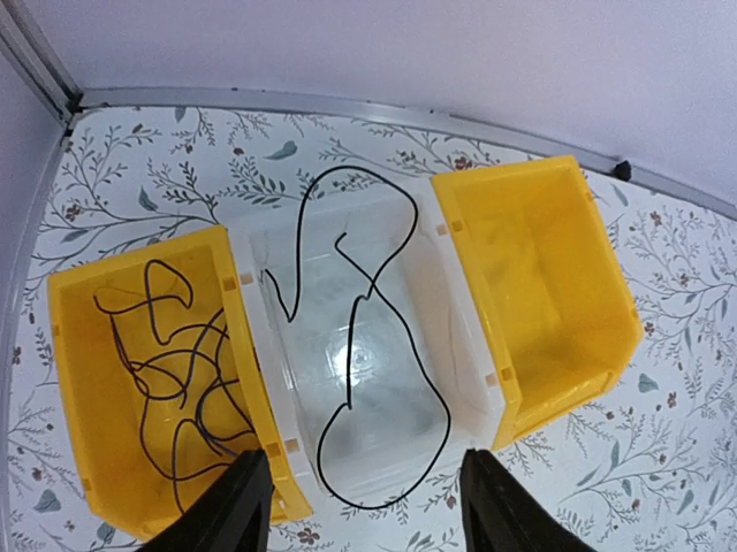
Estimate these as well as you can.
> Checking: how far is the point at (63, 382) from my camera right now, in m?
about 0.171 meters
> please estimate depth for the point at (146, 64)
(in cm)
about 29.6 centimeters
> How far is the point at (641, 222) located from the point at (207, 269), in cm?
about 40.7 centimeters
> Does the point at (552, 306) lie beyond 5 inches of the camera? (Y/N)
Y
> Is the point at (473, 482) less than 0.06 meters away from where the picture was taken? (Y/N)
N
